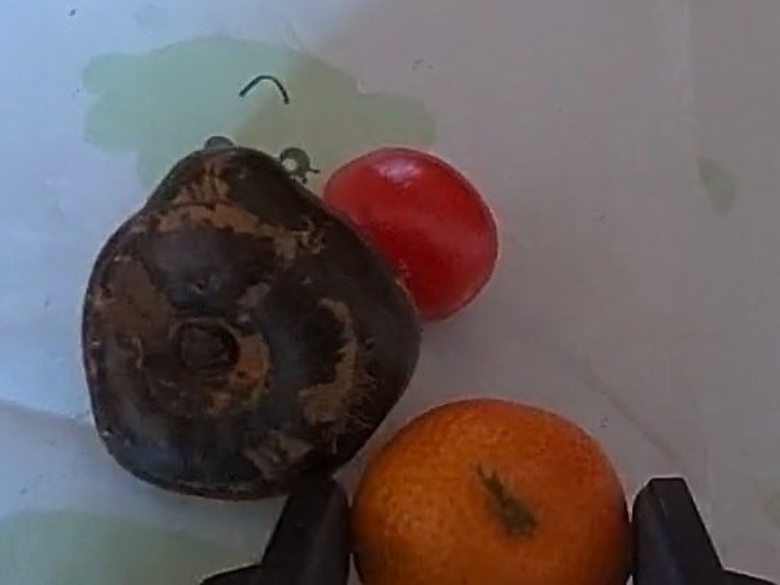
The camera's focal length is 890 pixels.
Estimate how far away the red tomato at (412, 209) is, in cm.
14.8
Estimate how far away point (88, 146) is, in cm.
15.2
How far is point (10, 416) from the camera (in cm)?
12.6
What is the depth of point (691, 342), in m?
0.170
